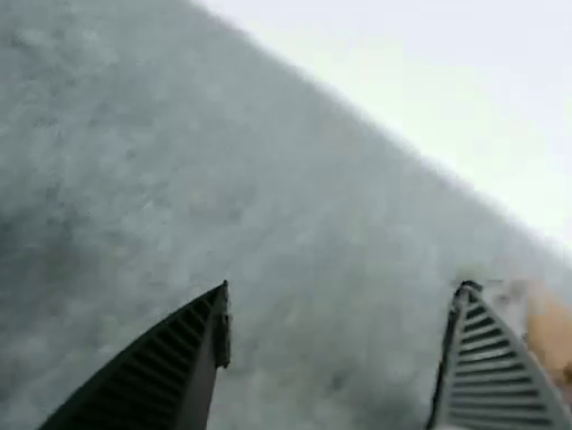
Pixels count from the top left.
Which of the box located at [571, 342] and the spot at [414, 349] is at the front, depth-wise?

The spot at [414, 349]

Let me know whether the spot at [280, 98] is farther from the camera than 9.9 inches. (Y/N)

Y

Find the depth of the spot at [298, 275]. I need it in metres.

0.291 metres

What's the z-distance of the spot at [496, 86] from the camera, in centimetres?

48.3 centimetres

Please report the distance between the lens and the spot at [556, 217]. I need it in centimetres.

59.1 centimetres

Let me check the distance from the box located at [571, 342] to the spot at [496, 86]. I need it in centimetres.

23.4 centimetres

